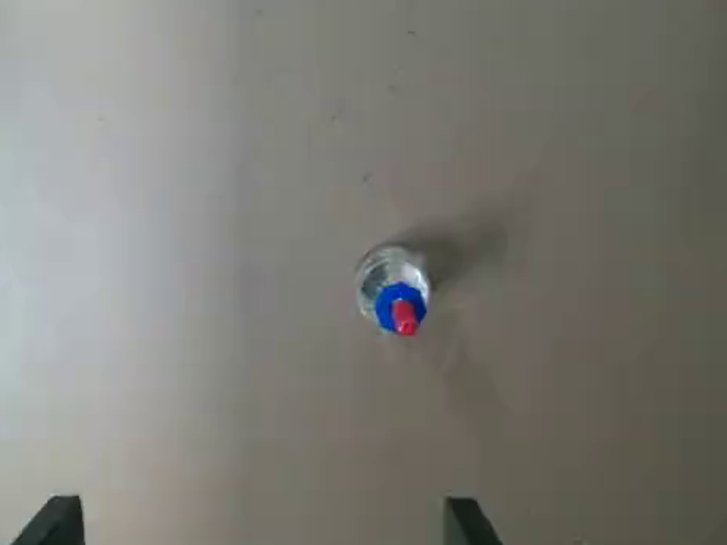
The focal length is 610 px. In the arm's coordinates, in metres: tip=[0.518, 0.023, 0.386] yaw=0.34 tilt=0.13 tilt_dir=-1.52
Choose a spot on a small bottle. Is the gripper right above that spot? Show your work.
Small bottle: at (392, 283)
Going straight down, the gripper lands at: (310, 247)
Offset right in the picture ≈ 0.062 m
Offset up in the picture ≈ -0.013 m
Picture right, in the arm's axes = (cos(yaw), sin(yaw)) = (cos(0.34), sin(0.34)) = (0.943, 0.333)
Picture up, in the arm's axes = (-sin(yaw), cos(yaw)) = (-0.333, 0.943)
Move = offset right * picture right + offset up * picture up = 0.062 * (0.943, 0.333) + (-0.013) * (-0.333, 0.943) = (0.063, 0.008) m
Goal = tip + move = (0.518, 0.023) + (0.063, 0.008) = (0.581, 0.031) m
Length of the move = sqrt(0.063^2 + 0.008^2) = 0.064 m
Lined up (within 0.02 m)? 0.064 >= 0.02, so no
